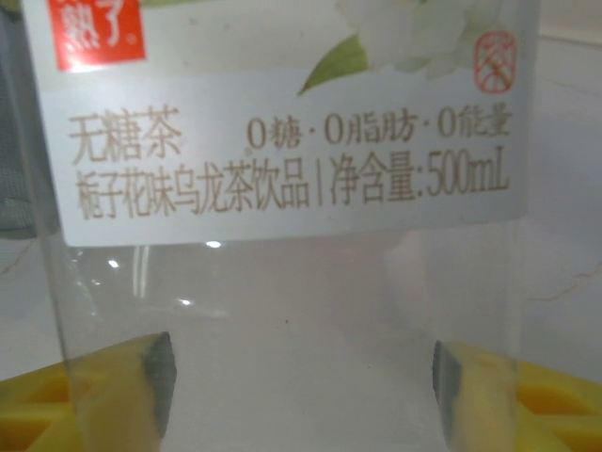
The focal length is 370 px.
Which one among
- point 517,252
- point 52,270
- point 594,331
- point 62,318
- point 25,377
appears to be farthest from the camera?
point 52,270

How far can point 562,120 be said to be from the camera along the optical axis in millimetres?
332

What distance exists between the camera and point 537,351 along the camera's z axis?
0.235 metres

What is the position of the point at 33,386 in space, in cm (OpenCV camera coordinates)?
(-4.9, 3.0, 6.8)

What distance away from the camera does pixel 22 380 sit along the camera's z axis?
0.229ft

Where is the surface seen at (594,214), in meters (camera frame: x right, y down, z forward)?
(0.224, -0.009, 0.278)

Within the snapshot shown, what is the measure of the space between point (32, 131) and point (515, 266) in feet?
1.318

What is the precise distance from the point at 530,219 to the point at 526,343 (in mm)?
99

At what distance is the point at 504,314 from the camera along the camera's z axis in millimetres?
265

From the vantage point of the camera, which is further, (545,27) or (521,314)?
(545,27)

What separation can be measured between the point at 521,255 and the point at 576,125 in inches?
5.51

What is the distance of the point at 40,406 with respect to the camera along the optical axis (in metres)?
0.061

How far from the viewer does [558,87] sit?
0.353 m

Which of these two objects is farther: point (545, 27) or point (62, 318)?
point (545, 27)

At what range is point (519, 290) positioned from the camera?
10.57 inches

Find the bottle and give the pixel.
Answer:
[282, 179]

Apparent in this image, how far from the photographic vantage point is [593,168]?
0.299 meters

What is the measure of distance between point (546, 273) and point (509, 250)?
34 millimetres
